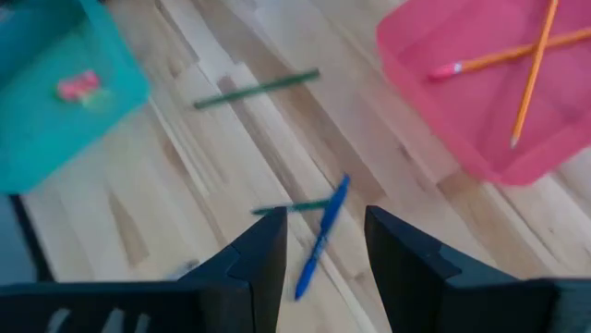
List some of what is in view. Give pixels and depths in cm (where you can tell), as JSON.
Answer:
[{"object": "blue pen", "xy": [322, 237], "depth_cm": 31.8}, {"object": "green pen", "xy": [290, 207]}]

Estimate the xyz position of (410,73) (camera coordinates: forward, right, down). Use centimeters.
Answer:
(32.5, 11.9, -10.2)

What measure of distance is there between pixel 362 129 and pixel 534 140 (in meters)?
0.166

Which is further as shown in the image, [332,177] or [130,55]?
[130,55]

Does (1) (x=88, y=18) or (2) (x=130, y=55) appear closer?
(2) (x=130, y=55)

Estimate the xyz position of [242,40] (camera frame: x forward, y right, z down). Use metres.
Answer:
(0.373, -0.073, -0.159)

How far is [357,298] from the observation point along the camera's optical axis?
0.304 meters

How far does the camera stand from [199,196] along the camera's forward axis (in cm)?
35.6

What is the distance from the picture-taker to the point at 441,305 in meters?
0.060

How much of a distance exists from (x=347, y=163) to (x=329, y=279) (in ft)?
0.407

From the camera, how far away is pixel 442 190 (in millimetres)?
302

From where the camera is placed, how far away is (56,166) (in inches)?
15.89

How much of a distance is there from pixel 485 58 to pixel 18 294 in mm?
373

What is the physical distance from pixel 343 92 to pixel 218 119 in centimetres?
15.4

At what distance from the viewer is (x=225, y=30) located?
14.96 inches

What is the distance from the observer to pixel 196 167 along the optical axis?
0.362m

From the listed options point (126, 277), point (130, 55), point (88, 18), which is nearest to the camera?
point (126, 277)

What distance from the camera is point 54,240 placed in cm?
39.1
